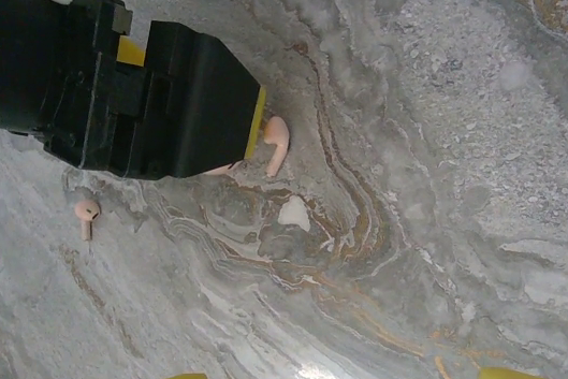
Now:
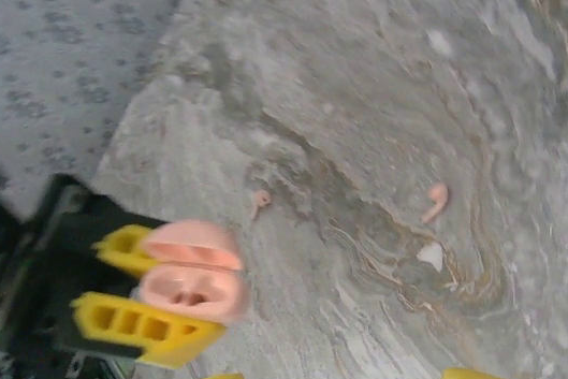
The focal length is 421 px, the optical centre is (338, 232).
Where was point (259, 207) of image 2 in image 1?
[88, 222]
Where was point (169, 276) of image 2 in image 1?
out of view
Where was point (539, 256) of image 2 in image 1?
[417, 170]
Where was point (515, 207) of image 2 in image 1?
[371, 117]
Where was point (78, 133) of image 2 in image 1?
out of view
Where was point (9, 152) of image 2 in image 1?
out of view
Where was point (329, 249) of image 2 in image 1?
[180, 247]
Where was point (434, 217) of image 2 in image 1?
[282, 164]
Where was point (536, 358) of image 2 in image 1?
[450, 302]
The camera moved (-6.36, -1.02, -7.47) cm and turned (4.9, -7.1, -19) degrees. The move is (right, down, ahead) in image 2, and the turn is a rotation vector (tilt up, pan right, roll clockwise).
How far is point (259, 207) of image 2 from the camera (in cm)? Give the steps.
In image 1: (88, 222)
Lens distortion: small
Without the rotation = (88, 222) rotated by (-4.9, 7.1, 19) degrees = (164, 190)
Shift in x = 164 − 259 = -95 px
Pixels from centre = 164 − 338 = -174 px
Depth = (focal length × move right − pixels from centre × move ahead) / shift = (421 × (-6.36) − (-174) × (-7.47)) / (-95) = (-2677.56 − 1299.78) / (-95) = -3977.34 / (-95) = 41.9 cm
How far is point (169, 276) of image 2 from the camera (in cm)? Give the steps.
In image 1: out of view, so can't triangulate
Depth by eye ≈ 19.1 cm
